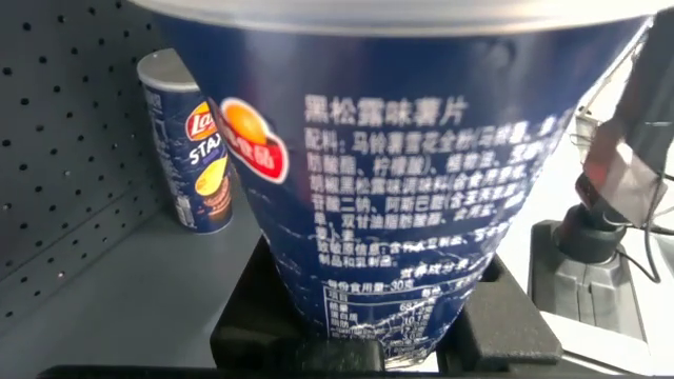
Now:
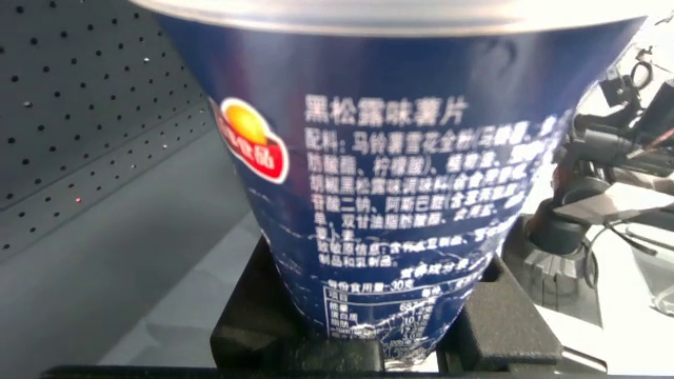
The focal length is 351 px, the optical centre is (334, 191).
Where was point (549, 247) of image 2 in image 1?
[580, 257]
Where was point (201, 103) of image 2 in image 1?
hidden
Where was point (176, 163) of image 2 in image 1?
hidden
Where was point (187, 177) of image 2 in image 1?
hidden
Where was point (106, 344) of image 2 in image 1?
out of view
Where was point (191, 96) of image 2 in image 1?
hidden
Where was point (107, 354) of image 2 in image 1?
out of view
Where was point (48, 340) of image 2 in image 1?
out of view
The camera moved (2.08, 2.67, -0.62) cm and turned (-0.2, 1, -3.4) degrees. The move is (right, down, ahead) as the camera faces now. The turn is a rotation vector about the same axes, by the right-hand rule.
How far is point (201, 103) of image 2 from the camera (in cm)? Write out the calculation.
In image 1: hidden, so can't triangulate
Depth by eye ≈ 52.0 cm
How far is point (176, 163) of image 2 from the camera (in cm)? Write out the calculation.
In image 1: hidden, so can't triangulate
Depth by eye ≈ 49.3 cm
